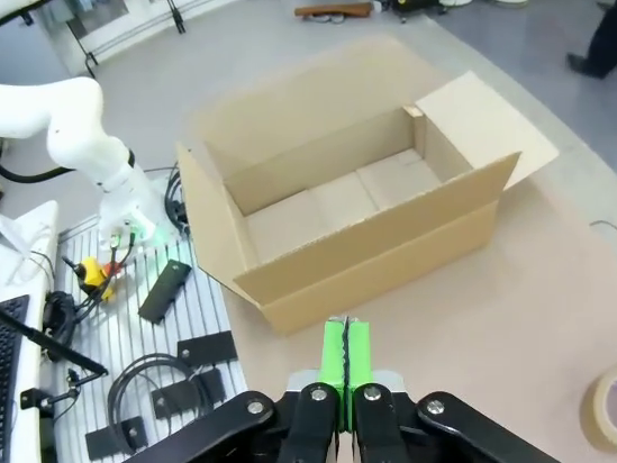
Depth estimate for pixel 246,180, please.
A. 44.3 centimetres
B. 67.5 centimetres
B. 67.5 centimetres

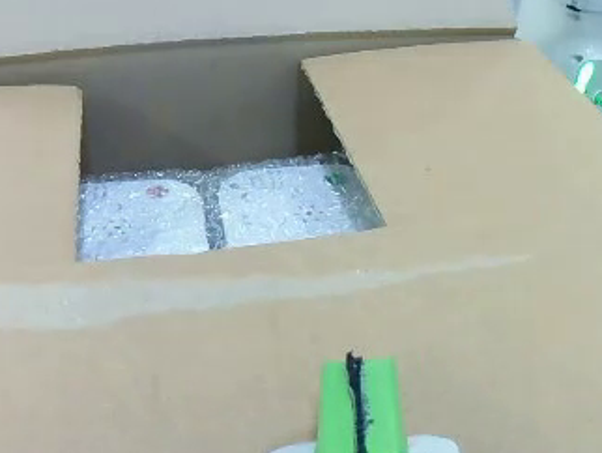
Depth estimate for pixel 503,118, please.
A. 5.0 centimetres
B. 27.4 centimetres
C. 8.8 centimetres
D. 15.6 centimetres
B. 27.4 centimetres

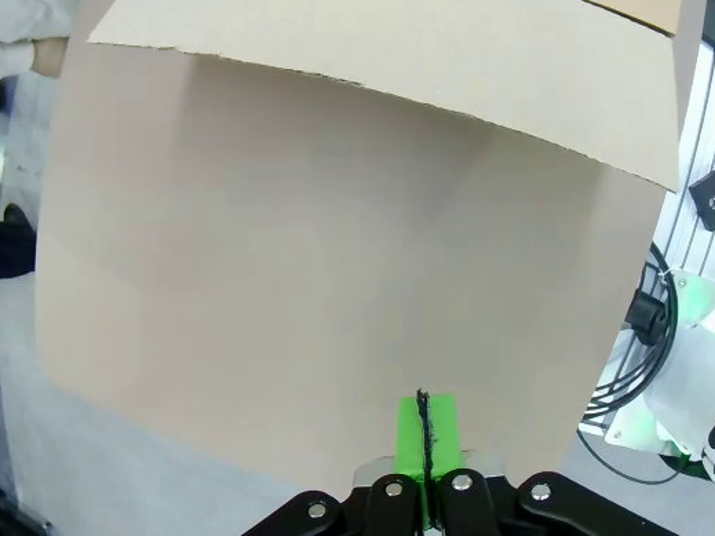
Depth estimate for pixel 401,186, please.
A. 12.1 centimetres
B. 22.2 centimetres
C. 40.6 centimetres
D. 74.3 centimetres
C. 40.6 centimetres

